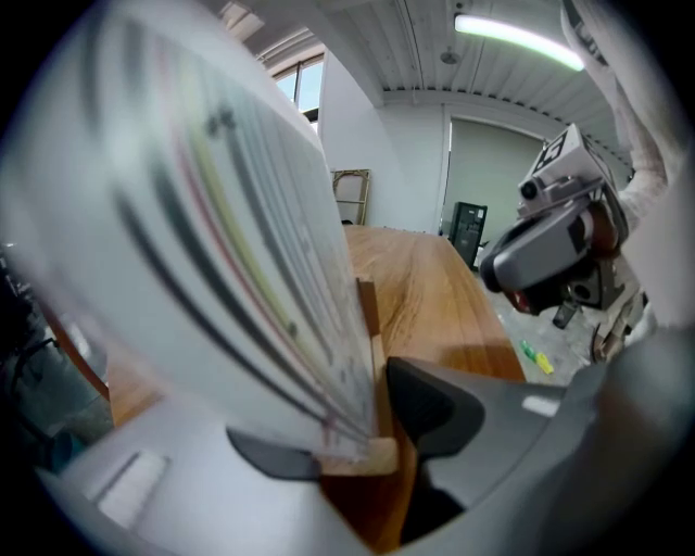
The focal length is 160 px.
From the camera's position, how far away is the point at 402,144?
7.428ft

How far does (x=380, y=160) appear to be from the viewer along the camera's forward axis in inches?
98.12

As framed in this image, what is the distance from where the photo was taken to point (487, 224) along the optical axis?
7.704ft

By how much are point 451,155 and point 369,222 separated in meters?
1.902

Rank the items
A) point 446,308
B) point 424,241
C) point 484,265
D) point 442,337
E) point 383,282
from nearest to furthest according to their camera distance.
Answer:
point 484,265 → point 442,337 → point 446,308 → point 383,282 → point 424,241

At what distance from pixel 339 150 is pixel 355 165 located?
0.482 metres

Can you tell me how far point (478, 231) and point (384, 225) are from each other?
1552mm

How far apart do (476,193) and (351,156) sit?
2336 mm

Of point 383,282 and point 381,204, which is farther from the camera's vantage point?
point 381,204

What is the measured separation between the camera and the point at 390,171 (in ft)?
8.231

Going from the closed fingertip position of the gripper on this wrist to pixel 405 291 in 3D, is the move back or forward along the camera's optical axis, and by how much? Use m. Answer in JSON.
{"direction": "forward", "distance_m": 0.128}

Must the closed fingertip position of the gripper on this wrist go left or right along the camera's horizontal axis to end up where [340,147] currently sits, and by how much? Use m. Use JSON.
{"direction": "left", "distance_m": 0.203}

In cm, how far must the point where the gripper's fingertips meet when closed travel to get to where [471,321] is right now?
15.6

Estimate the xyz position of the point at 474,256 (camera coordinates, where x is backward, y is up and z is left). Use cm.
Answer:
(-201.8, 30.0, -176.5)

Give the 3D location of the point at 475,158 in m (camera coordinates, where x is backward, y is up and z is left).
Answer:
(-2.023, 2.053, -2.127)

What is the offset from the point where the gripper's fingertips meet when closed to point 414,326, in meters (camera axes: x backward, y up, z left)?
(-0.058, 0.000, -0.061)

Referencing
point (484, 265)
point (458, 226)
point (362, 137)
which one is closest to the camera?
point (484, 265)

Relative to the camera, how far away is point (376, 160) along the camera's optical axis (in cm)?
251.5

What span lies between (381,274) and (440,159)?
9.931 ft

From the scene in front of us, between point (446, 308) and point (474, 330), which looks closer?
point (474, 330)

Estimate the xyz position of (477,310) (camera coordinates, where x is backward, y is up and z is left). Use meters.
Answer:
(-0.196, -0.046, -0.179)

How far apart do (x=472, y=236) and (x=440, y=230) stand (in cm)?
76.8

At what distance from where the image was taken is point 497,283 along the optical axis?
0.079 meters

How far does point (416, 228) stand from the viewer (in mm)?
2713

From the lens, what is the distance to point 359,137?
8.017 ft

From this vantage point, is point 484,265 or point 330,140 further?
point 330,140

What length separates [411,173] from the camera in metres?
2.405
